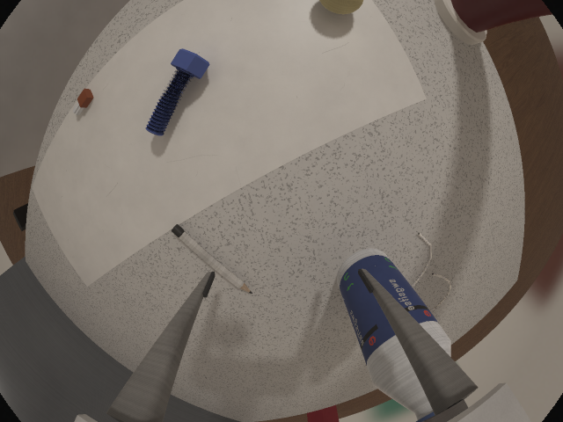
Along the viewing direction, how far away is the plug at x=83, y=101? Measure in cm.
13.9 cm from the camera.

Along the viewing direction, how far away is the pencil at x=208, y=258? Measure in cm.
21.1 cm from the camera.

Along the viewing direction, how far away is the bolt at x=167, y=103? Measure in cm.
14.4 cm from the camera.

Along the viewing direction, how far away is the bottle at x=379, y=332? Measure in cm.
12.7 cm from the camera.

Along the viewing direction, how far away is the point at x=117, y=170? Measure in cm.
18.3 cm from the camera.

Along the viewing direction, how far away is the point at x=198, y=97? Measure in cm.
16.4 cm from the camera.

